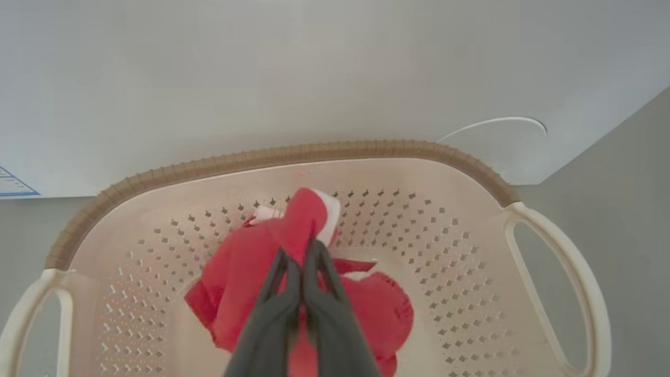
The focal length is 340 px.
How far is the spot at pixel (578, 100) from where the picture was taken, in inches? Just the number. 10.2
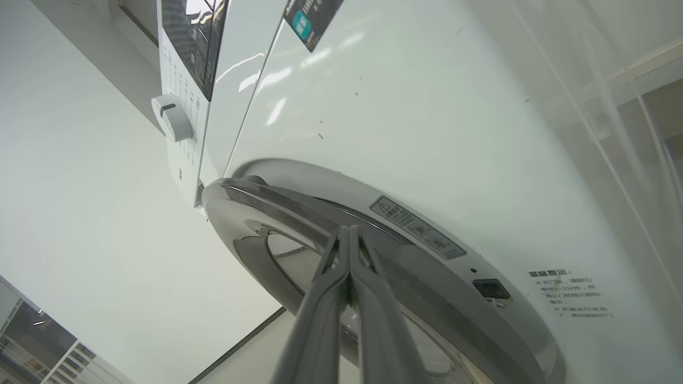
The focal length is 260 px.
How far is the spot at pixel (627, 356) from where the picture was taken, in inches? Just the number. 5.2
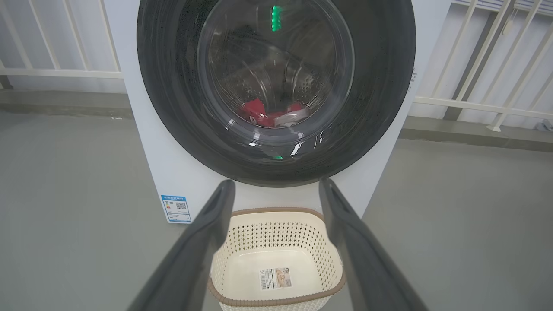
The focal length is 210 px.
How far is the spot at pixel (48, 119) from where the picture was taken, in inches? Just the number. 46.2
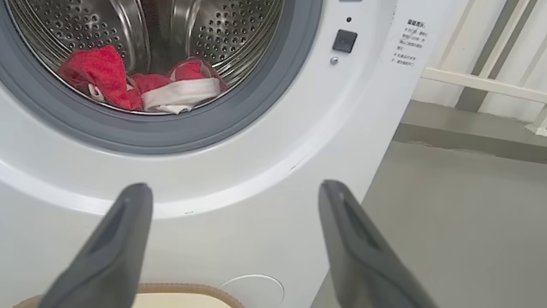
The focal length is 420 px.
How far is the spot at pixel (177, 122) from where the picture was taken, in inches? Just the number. 18.2
